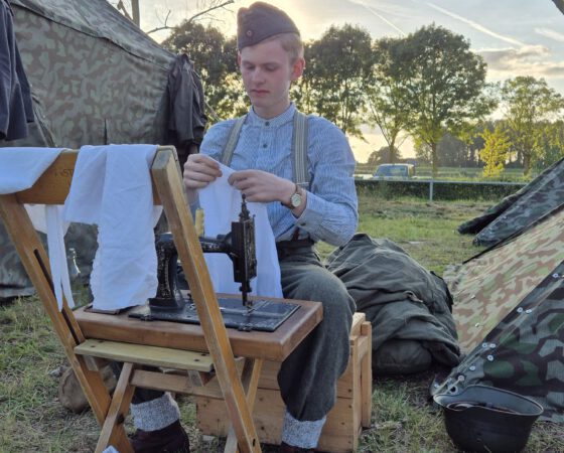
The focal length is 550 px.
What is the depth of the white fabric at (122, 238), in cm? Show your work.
Edge pixels: (112, 144), (112, 310)
Actual size ~ 37.4 cm
Size in pixels = 310 - 144 = 166 px
Distance = focal length * actual size / size in pixels = 550 * 37.4 / 166 = 123.9 cm
